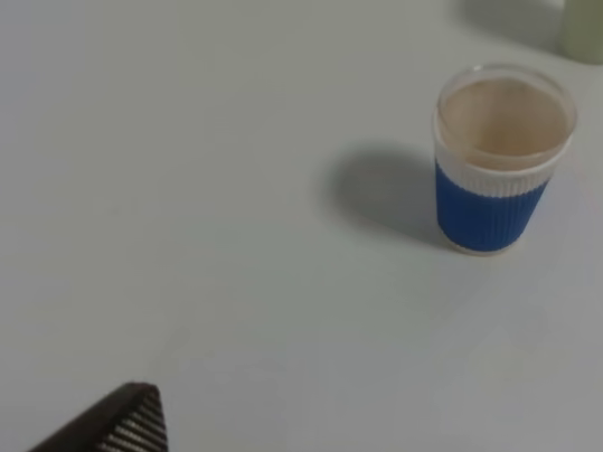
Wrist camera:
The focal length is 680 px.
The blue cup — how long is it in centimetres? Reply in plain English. It comes to about 7.0 centimetres.
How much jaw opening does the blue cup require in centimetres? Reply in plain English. Approximately 4.3 centimetres.
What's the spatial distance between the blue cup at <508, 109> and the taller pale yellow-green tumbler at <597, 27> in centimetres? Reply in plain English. Somewhere around 10.8 centimetres.
